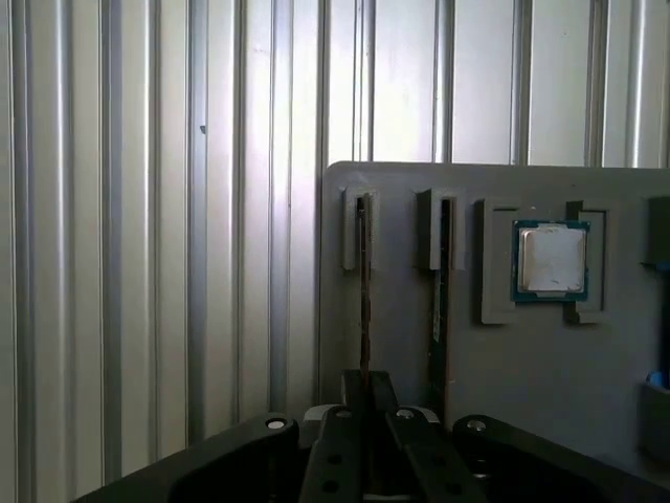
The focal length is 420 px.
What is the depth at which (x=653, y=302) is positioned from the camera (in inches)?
8.02

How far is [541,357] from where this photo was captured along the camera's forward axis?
20.2 centimetres

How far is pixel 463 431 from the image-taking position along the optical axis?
105 millimetres

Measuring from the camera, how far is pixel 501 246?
0.618 ft

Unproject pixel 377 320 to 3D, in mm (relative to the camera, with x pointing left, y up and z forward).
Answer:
(-20, -30, 196)

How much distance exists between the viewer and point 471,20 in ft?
0.656

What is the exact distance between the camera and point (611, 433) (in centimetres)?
20.5

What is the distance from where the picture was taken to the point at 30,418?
19.5 cm

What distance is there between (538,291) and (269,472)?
0.145m

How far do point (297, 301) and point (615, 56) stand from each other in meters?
0.199

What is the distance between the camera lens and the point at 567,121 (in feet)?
0.669

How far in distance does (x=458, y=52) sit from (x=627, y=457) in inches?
8.61

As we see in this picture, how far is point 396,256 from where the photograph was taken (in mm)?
196

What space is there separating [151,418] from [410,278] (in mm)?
142

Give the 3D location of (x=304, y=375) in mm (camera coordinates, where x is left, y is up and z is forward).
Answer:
(15, -58, 200)

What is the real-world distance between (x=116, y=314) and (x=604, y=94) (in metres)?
0.262

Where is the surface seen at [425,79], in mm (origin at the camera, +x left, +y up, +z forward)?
(-44, 86, 199)

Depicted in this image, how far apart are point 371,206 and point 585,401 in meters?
0.148
